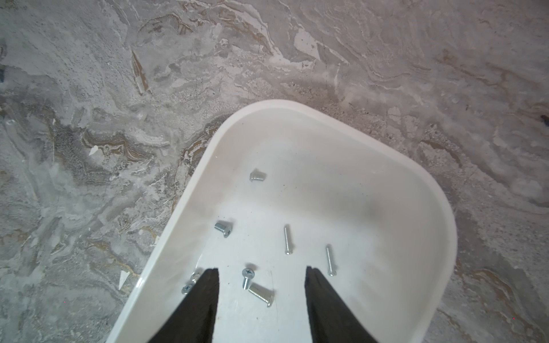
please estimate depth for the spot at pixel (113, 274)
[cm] Depth: 20.2 cm.
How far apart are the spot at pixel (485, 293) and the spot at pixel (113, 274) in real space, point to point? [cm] Roughly 35.6 cm in a straight line.
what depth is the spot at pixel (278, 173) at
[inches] Close to 7.5 in.
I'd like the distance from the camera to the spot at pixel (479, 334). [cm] Close to 16.7 cm.
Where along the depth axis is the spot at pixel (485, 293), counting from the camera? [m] Estimated at 0.170 m.
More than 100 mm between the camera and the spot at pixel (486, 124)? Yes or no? Yes.
